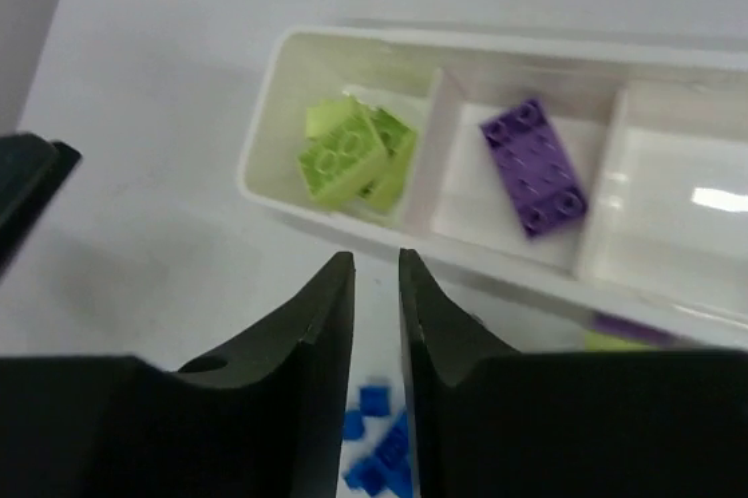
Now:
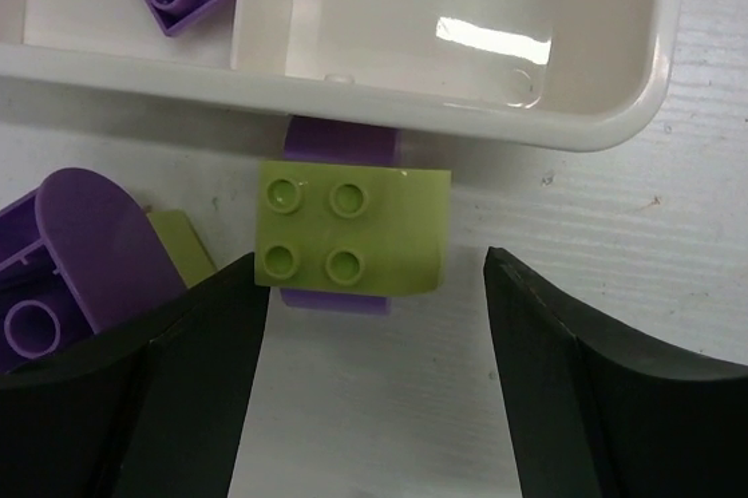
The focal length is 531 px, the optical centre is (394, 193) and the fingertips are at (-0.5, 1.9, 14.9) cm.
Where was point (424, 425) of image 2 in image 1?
out of view
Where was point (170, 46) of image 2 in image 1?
[520, 240]
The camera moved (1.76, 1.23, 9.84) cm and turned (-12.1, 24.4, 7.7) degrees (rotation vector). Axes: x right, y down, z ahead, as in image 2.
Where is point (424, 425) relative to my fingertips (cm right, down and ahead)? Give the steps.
Match in image 1: out of view, so can't triangulate
Depth ≈ 17.0 cm
Right of the camera = (x - centre x) * depth / focal length = (424 - 394) * 17.0 / 531 = 1.0 cm
Down from the camera = (y - centre y) * depth / focal length = (425 - 193) * 17.0 / 531 = 7.4 cm
Offset = (right, down, depth) - fingertips = (1.0, 7.4, 17.0) - (-0.5, 1.9, 14.9) = (1.5, 5.5, 2.1) cm
Would the fingertips close on that exact spot? no
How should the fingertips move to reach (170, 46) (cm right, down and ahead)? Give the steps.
Match in image 1: (520, 240)
Lens distortion: small
With the camera's turn undone = (520, 240) rotated by (12.1, -24.4, -7.7) degrees = (288, 124)
Shift in x = 288 - 170 = 118 px
Pixels from centre = 288 - 394 = -106 px
Depth = (focal length * move right - pixels from centre * move ahead) / shift = (531 * 1.76 - (-106) * 9.84) / 118 = (934.56 - (-1043.04)) / 118 = 1977.6 / 118 = 16.8 cm
Right of the camera = (x - centre x) * depth / focal length = (170 - 394) * 16.8 / 531 = -7.1 cm
Down from the camera = (y - centre y) * depth / focal length = (46 - 193) * 16.8 / 531 = -4.7 cm
Offset = (right, down, depth) - fingertips = (-7.1, -4.7, 16.8) - (-0.5, 1.9, 14.9) = (-6.6, -6.6, 1.9) cm
Would the fingertips close on that exact spot? no
